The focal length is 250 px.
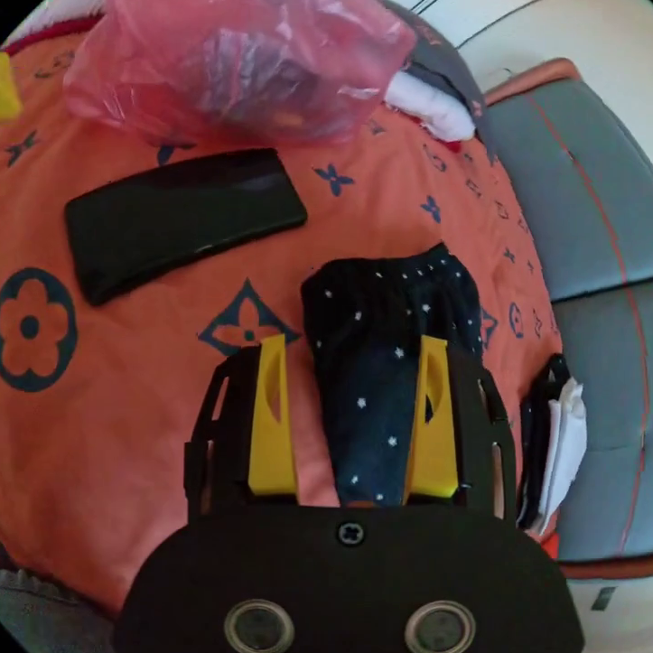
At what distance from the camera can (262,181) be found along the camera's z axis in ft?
0.78

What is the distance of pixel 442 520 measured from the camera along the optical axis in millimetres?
42

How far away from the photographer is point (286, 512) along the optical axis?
0.156 ft

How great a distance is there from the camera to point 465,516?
0.04 meters
